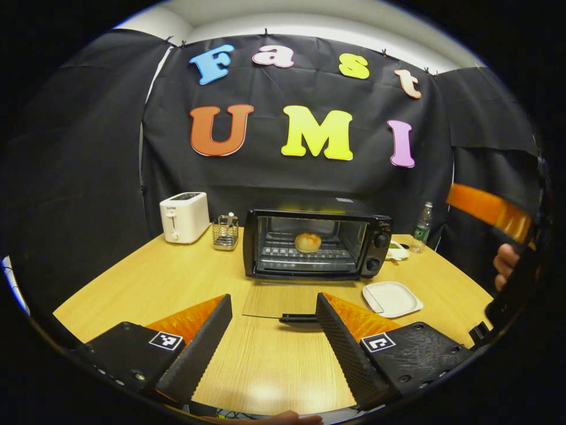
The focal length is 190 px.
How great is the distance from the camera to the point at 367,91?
2.342 ft

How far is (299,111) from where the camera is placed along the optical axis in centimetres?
74.7

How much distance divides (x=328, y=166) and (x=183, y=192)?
69.2 centimetres

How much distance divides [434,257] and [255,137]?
0.913 meters

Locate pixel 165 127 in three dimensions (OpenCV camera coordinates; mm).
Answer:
(-572, -481, 702)

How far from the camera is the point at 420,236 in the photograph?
20.67 inches

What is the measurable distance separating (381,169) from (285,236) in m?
0.614

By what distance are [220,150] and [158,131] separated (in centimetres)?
36.8

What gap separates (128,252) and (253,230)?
80.0 centimetres

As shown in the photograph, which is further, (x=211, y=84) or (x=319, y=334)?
(x=211, y=84)

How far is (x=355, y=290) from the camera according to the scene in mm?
375

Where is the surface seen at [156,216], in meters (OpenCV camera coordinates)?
(-0.663, 0.019, 0.829)

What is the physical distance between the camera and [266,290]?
0.373 meters

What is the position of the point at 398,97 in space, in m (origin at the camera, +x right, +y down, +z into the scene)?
(0.654, -0.735, 0.711)

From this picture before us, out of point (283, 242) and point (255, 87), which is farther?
point (255, 87)

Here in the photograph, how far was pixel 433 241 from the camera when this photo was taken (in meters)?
0.779

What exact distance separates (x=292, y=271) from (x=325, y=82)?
94.3 cm

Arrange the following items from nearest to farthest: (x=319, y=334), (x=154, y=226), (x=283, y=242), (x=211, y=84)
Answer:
(x=319, y=334) → (x=283, y=242) → (x=211, y=84) → (x=154, y=226)

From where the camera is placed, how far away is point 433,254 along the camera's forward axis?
524mm

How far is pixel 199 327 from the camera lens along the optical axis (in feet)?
0.274

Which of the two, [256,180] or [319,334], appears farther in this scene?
[256,180]

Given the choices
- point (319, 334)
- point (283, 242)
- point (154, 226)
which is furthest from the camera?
point (154, 226)

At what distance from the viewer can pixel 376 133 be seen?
0.778 meters
